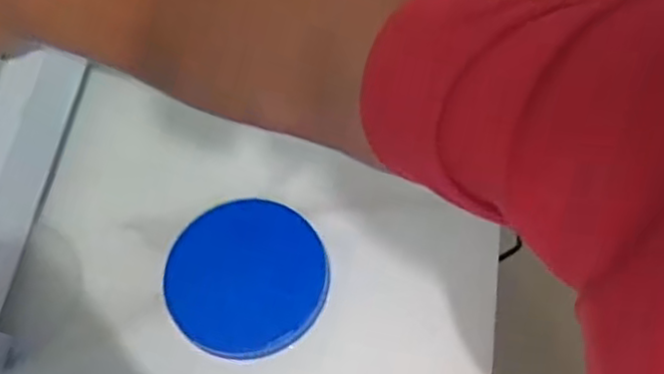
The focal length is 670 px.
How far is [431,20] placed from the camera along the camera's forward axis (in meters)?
0.281

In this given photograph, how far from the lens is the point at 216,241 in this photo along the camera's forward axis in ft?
1.733

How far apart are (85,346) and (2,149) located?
151mm

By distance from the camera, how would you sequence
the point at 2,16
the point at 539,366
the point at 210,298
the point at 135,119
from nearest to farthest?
1. the point at 2,16
2. the point at 210,298
3. the point at 135,119
4. the point at 539,366

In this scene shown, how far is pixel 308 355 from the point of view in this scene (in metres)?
0.505

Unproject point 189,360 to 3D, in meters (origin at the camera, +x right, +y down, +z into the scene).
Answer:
(-0.102, 0.127, 0.512)

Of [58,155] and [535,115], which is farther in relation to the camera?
[58,155]

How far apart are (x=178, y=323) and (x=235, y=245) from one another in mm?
69

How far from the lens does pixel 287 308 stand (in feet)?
1.685

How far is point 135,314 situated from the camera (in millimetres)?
532

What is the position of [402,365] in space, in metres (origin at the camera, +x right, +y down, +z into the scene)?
(0.051, 0.130, 0.486)

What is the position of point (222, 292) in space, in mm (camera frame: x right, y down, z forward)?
(-78, 78, 514)

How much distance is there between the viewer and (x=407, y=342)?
49.2 cm

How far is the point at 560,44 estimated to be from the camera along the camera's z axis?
0.242 metres

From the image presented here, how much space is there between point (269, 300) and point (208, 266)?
5.1 centimetres

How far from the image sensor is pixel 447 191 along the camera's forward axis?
0.294 m

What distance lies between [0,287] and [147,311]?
9.6 cm

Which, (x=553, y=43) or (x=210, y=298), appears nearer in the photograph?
(x=553, y=43)

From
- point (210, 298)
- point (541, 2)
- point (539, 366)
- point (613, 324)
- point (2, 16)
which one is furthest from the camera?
point (539, 366)

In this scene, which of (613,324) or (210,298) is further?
(210,298)

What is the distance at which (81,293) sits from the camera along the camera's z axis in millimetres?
544

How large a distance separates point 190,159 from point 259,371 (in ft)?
0.572

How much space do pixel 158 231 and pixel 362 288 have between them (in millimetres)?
167
